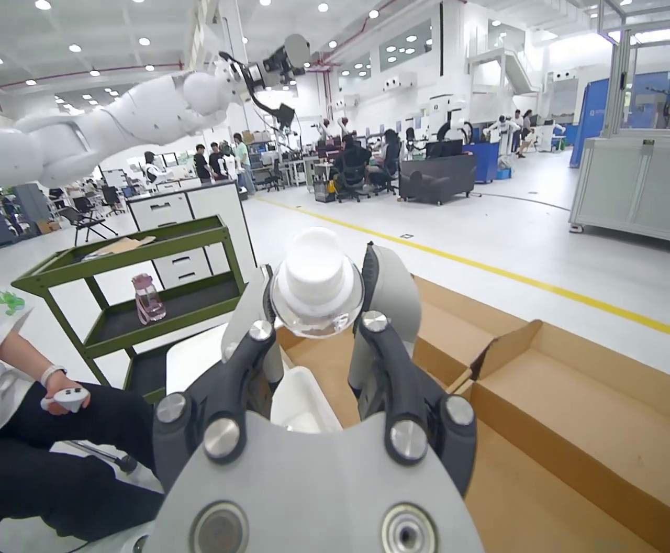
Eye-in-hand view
For this image, is pixel column 138, row 292 less than 7 feet away from the camera? (Y/N)

Y

Which of these is closer to the viewer: pixel column 486, row 376 or pixel column 170, row 164?

pixel column 486, row 376

At what distance from the camera does pixel column 455, row 229 appear?

8.3 feet

I need to know if pixel column 353, row 101 is closer than 30 feet to the camera. (Y/N)

Y

What's the z-distance of pixel column 86, row 37 from the camera?

13.3 feet

distance from camera to pixel column 379, row 63?

19.1 feet

how far apart pixel column 138, row 292 and pixel column 379, row 63

23.5 feet

Between pixel column 170, row 164 and pixel column 86, row 37, how far is it?

8.4 feet

